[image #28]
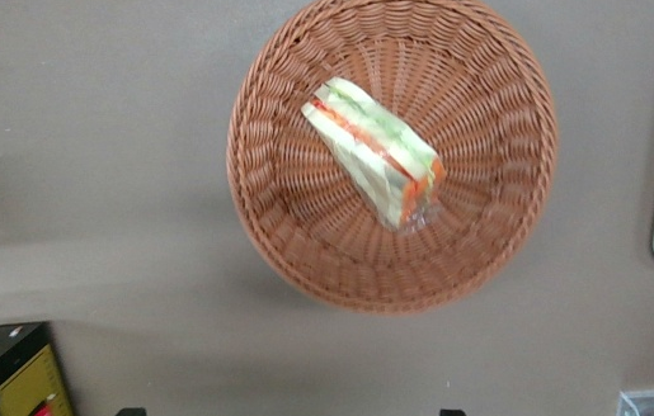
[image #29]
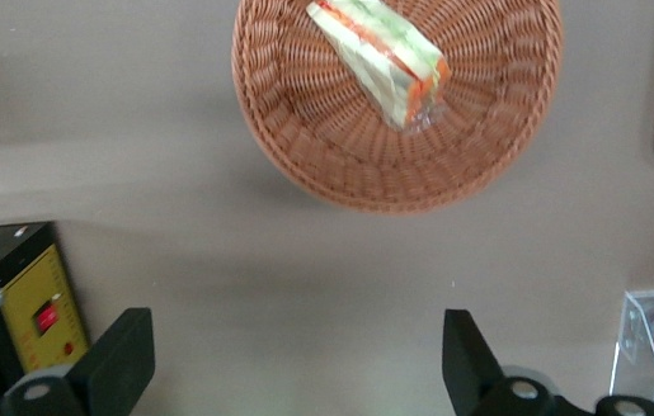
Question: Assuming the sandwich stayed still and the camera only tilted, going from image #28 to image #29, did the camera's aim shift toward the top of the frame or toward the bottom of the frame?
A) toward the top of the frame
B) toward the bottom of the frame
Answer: B

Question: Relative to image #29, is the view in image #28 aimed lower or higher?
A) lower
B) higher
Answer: B

